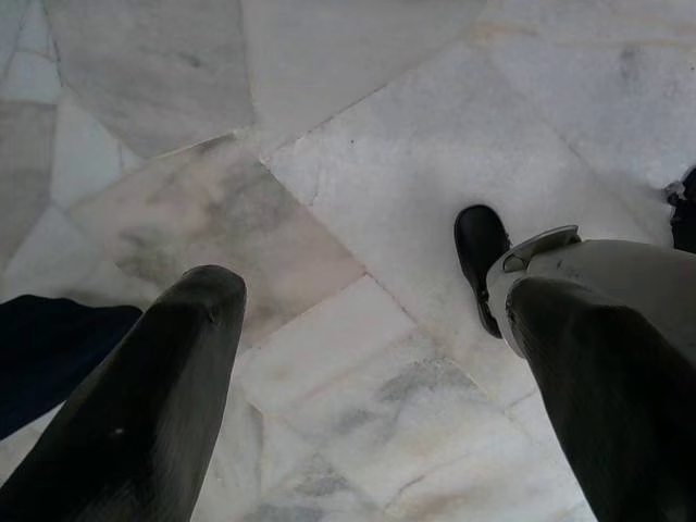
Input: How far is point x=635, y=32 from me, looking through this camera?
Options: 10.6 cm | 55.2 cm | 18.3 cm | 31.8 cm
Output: 55.2 cm
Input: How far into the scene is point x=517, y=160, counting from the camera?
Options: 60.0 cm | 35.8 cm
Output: 60.0 cm
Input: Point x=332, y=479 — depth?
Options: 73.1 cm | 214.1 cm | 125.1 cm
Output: 73.1 cm
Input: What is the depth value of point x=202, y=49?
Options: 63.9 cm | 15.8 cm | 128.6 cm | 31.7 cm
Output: 63.9 cm
